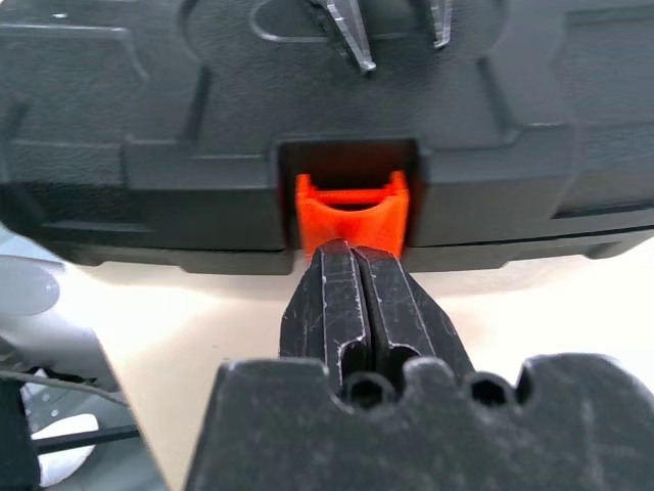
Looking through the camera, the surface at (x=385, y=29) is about 4.5in away.
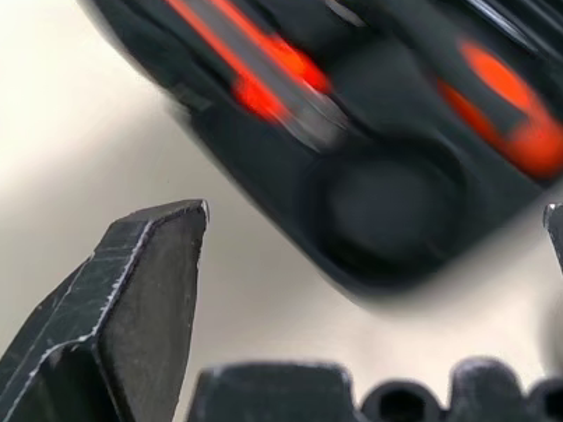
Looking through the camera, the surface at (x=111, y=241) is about 2.9in away.
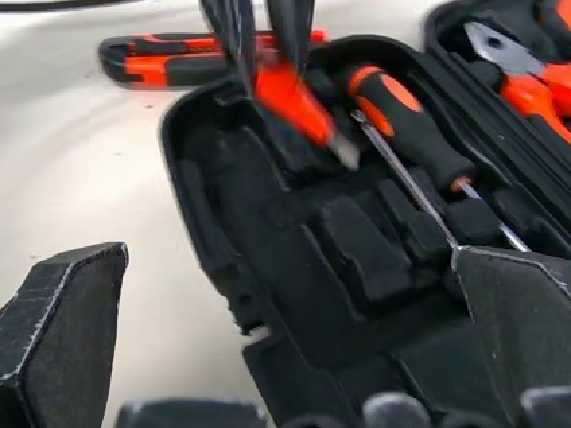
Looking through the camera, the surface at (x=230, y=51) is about 8.3in away.
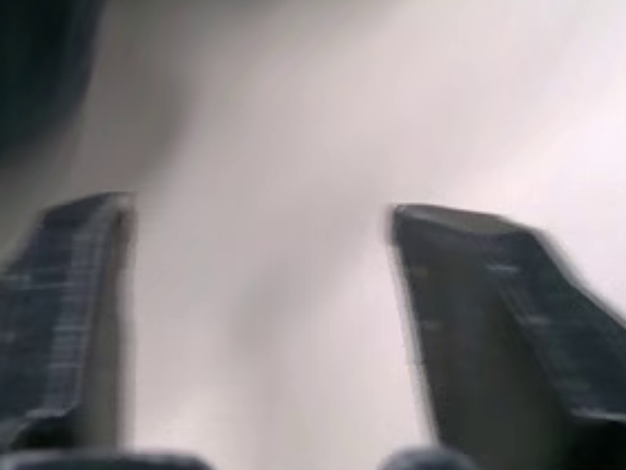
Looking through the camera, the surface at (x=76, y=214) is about 3.7in away.
